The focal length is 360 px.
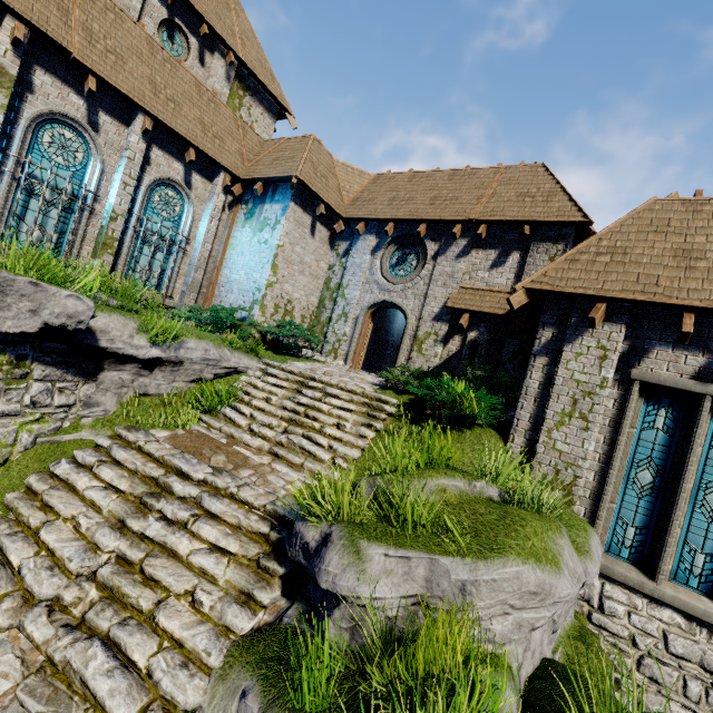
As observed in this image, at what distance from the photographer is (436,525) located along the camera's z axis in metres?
4.16

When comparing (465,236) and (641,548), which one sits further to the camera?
(465,236)

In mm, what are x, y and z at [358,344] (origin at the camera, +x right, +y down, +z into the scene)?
(66, -460, 14016)

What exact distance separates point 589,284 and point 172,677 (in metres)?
9.15

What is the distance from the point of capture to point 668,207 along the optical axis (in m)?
8.34

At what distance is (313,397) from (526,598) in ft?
21.9

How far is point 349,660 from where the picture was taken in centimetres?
352

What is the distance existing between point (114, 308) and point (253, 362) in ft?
12.2

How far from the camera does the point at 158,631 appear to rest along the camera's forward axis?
13.9 ft

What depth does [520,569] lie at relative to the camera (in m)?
3.58

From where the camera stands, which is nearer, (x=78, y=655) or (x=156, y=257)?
(x=78, y=655)

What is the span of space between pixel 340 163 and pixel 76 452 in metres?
15.2

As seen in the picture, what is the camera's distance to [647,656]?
6.04 meters

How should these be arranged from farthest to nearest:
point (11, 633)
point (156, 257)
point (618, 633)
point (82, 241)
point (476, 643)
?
point (156, 257), point (82, 241), point (618, 633), point (11, 633), point (476, 643)

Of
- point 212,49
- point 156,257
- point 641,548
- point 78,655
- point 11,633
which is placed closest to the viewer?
point 78,655

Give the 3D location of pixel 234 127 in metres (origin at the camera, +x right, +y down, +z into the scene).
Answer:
(-5.07, -9.52, 14.83)

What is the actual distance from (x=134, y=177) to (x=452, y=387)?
37.2 ft

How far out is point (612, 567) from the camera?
6.70 m

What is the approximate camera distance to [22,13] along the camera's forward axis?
839 centimetres

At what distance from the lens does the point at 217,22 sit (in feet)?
49.8

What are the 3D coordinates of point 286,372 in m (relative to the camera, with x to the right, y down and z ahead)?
(-2.10, 0.49, 10.75)

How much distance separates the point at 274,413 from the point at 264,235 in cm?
763
